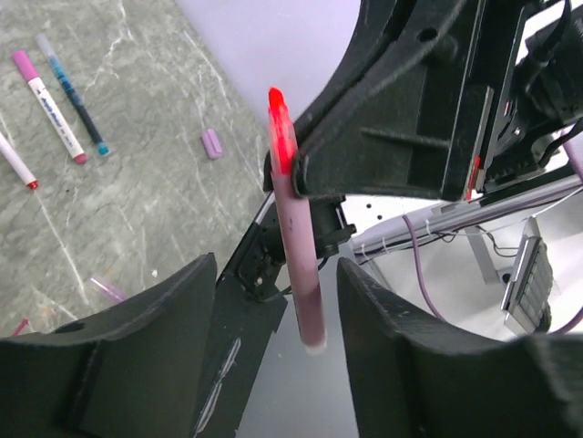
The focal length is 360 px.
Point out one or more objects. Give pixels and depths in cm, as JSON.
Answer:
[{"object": "lilac pen cap", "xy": [211, 144], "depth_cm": 55.0}]

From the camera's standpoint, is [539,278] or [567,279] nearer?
[539,278]

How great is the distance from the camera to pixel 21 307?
288 millimetres

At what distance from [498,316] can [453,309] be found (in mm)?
128

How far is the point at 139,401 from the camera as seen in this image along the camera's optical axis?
0.255 ft

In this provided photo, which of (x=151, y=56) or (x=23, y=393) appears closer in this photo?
(x=23, y=393)

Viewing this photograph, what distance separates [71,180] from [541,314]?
3.107ft

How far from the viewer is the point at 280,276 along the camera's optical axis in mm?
582

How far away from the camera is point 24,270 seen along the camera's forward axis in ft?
0.982

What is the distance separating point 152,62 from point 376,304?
1.809 ft

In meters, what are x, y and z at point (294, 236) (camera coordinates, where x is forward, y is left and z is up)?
(0.123, -0.002, -0.005)

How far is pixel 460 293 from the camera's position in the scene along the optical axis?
1.029m

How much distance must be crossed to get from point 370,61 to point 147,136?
39.6cm

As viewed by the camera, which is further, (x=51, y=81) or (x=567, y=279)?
(x=567, y=279)

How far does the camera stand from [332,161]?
12.0cm

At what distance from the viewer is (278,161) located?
0.113 m

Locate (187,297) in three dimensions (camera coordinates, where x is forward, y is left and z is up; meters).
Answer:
(0.111, 0.032, -0.024)

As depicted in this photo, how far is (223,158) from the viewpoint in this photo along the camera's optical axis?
0.586 meters
